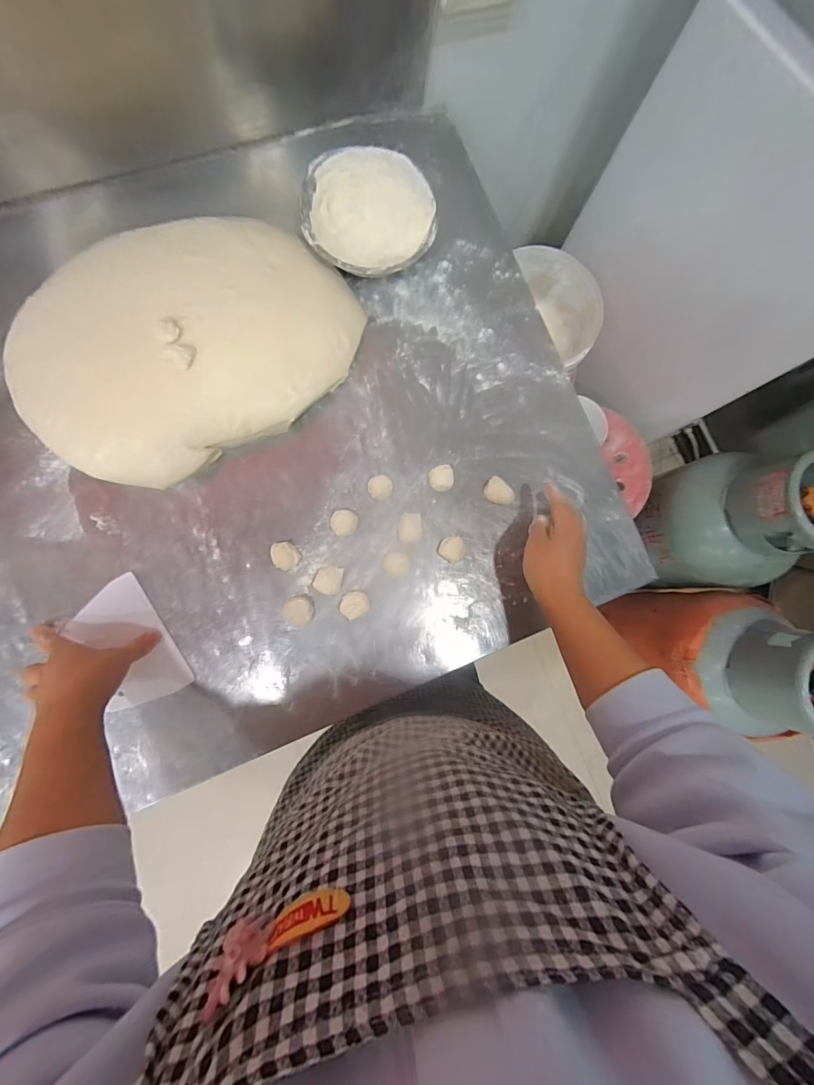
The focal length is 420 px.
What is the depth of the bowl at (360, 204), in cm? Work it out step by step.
Edge pixels: (300, 211), (436, 211)
Real size ≈ 18.4 cm
Size in the image = 436 - 300 = 136 px
Distance from the camera = focal length × real size / size in the image = 420 × 18.4 / 136 = 56.8 cm
